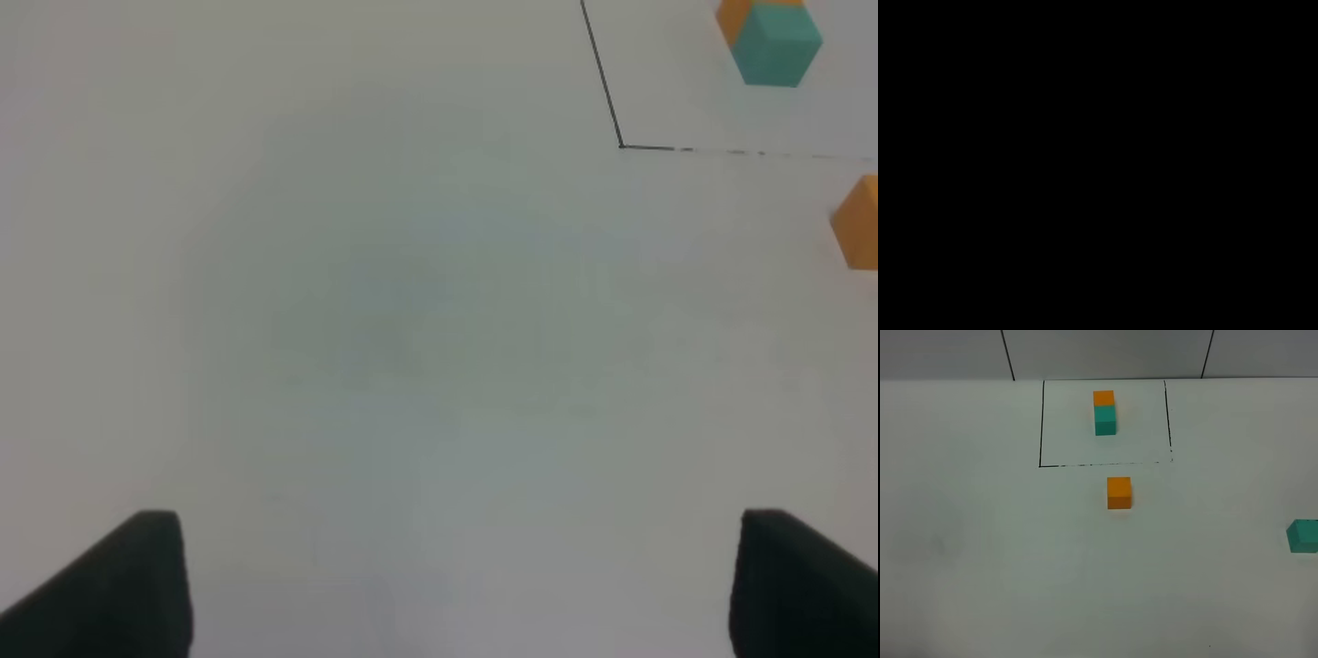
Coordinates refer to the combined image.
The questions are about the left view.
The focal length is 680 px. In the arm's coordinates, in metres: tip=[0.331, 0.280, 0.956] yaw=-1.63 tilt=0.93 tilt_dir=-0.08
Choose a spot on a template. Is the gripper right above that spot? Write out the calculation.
Template: at (672, 82)
Where the gripper would land: (424, 643)
Gap right in the picture ≈ 0.173 m
Gap up in the picture ≈ 0.361 m
Picture right, in the arm's axes = (cos(yaw), sin(yaw)) = (cos(-1.63), sin(-1.63)) = (-0.059, -0.998)
Picture up, in the arm's axes = (-sin(yaw), cos(yaw)) = (0.998, -0.059)
Move = gap right × picture right + gap up × picture up = 0.173 × (-0.059, -0.998) + 0.361 × (0.998, -0.059) = (0.350, -0.194) m
Goal = tip + move = (0.331, 0.280) + (0.350, -0.194) = (0.681, 0.086) m
Distance to move = √(0.350² + (-0.194)²) = 0.400 m
Lined up (within 0.02 m)? 0.400 ≥ 0.02, so no
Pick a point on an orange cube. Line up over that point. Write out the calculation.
Orange cube: at (858, 221)
Where the gripper would land: (424, 643)
Gap right in the picture ≈ 0.245 m
Gap up in the picture ≈ 0.218 m
Picture right, in the arm's axes = (cos(yaw), sin(yaw)) = (cos(-1.63), sin(-1.63)) = (-0.059, -0.998)
Picture up, in the arm's axes = (-sin(yaw), cos(yaw)) = (0.998, -0.059)
Move = gap right × picture right + gap up × picture up = 0.245 × (-0.059, -0.998) + 0.218 × (0.998, -0.059) = (0.203, -0.257) m
Goal = tip + move = (0.331, 0.280) + (0.203, -0.257) = (0.534, 0.023) m
Distance to move = √(0.203² + (-0.257)²) = 0.328 m
Lined up to begin with (within 0.02 m)? 0.328 ≥ 0.02, so no
